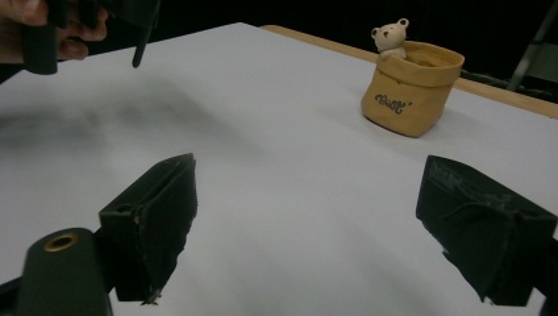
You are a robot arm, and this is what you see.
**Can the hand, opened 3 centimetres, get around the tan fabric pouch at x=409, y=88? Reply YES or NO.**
NO.

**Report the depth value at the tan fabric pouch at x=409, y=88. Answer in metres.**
0.272 metres.

